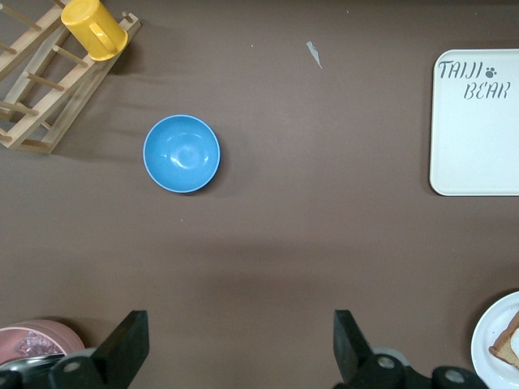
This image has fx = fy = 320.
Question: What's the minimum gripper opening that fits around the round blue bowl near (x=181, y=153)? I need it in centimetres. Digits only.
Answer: 13.2

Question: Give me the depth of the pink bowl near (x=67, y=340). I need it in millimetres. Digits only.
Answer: 566

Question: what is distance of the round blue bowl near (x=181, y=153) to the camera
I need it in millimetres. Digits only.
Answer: 583

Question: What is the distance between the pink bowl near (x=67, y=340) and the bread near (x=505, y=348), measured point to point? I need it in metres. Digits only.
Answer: 0.810

